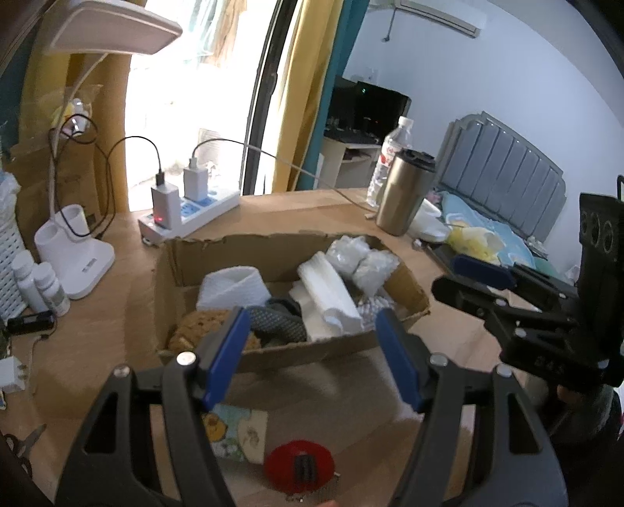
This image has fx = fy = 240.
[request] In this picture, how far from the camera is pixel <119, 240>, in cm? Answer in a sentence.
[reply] It's about 28.1 centimetres away.
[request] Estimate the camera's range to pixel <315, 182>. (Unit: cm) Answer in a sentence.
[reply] I'd say 131.5 centimetres.
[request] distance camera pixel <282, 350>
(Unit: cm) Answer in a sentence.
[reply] That's 16.1 centimetres.
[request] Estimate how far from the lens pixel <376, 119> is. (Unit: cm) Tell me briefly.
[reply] 162.8 centimetres, roughly.
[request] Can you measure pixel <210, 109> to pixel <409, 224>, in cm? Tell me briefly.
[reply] approx 150.7 centimetres
